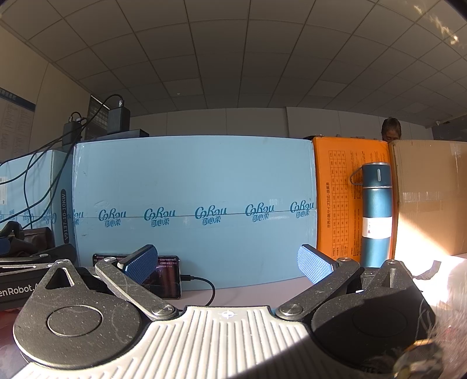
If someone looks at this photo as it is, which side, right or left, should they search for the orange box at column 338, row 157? Right
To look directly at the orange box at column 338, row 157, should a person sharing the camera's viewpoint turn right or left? Right
